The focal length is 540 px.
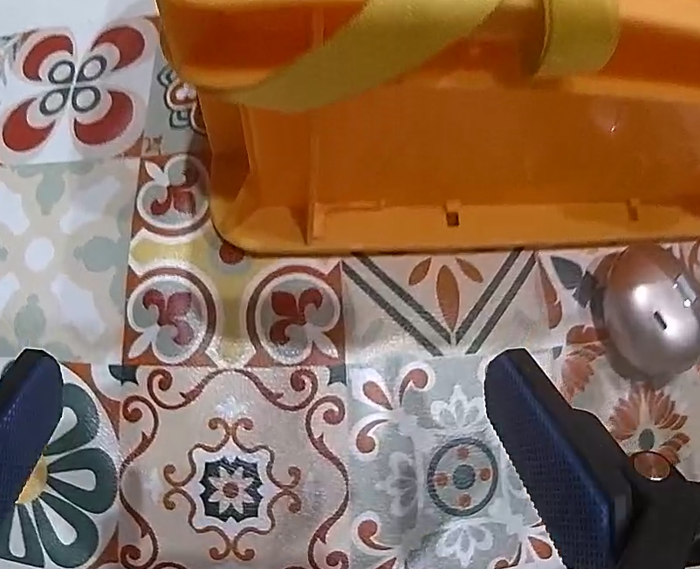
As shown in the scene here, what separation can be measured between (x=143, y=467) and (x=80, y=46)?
0.232 metres

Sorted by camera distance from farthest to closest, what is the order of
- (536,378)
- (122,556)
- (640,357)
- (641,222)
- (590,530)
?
1. (641,222)
2. (640,357)
3. (122,556)
4. (536,378)
5. (590,530)

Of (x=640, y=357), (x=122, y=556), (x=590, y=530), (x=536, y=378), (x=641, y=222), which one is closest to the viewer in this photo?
(x=590, y=530)

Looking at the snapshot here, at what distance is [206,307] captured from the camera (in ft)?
0.719

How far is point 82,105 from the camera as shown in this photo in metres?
0.246

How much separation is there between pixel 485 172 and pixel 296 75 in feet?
0.349

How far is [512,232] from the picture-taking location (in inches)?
8.86

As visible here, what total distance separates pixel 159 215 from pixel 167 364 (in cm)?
6.8

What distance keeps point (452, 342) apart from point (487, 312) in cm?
2.1

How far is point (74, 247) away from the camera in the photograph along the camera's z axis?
222mm

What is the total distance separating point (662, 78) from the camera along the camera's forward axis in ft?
0.416

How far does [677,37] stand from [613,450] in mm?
98

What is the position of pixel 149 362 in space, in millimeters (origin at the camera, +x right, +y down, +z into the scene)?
(-81, 34, 209)

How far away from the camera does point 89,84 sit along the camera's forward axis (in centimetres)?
25.0

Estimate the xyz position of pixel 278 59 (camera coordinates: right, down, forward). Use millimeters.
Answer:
(-15, -50, 112)

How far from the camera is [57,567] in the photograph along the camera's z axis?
0.178 m

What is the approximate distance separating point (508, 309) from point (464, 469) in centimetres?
7.1

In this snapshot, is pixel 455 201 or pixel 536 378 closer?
pixel 536 378

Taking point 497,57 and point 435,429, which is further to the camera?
point 435,429

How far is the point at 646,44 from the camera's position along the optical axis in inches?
4.41

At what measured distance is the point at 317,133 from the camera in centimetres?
16.0

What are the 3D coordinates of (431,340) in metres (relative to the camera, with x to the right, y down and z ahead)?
(0.034, 0.024, 0.224)

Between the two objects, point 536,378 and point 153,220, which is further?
point 153,220
